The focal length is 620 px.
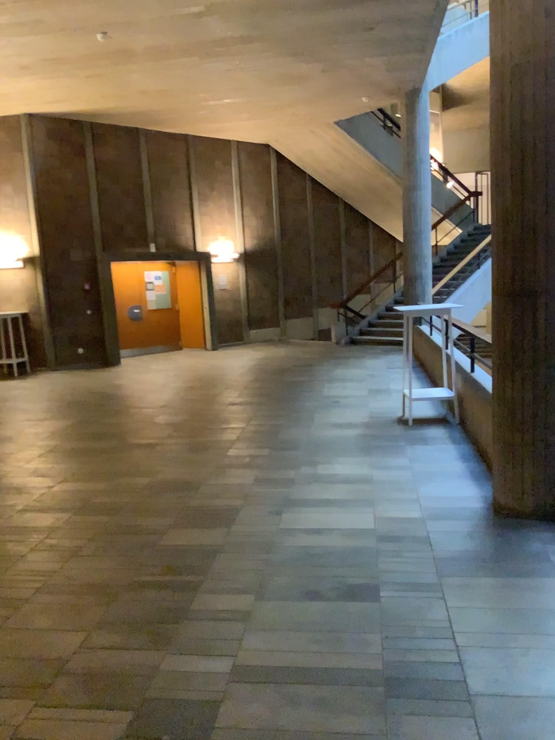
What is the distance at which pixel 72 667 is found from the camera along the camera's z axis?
99.3 inches

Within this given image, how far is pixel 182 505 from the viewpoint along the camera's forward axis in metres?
4.27

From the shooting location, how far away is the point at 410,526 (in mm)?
3732

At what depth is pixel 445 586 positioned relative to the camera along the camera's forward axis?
300cm

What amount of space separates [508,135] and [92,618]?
3374mm

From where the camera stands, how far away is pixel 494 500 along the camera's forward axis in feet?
12.8

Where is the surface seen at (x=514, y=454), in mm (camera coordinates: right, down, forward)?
(1438, 555, 3730)

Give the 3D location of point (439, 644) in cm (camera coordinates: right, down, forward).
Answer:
(67, 117, 255)

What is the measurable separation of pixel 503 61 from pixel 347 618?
3125 mm

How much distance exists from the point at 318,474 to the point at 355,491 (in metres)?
0.48

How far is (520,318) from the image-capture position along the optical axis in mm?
3676

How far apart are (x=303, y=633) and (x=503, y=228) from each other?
2516 mm

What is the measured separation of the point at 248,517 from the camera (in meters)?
4.02

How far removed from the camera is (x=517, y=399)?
368 cm

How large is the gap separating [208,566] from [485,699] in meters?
1.59

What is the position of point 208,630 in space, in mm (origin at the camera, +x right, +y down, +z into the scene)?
(-301, 1186, 2732)

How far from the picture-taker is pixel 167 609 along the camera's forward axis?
2918 millimetres

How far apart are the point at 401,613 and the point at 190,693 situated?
3.30ft
